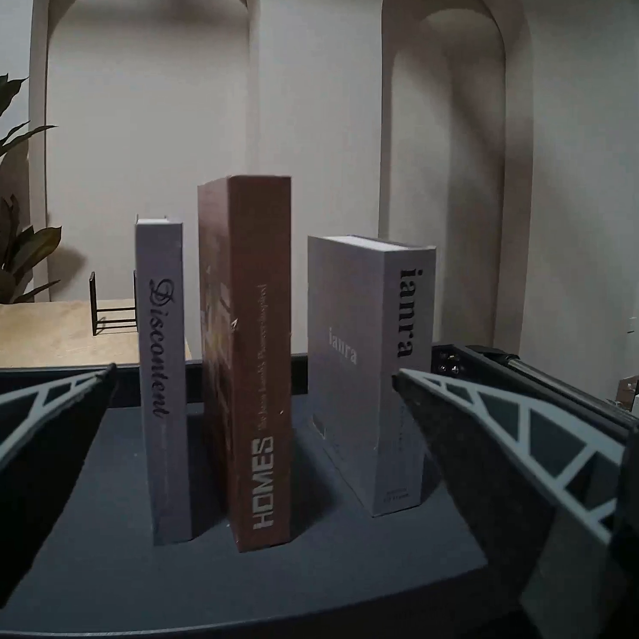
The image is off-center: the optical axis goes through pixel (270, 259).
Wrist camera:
Input: With the camera at the origin and axes x right, y up, z backward, what are the coordinates of the taller brown book in mm?
Output: [-15, 31, -260]
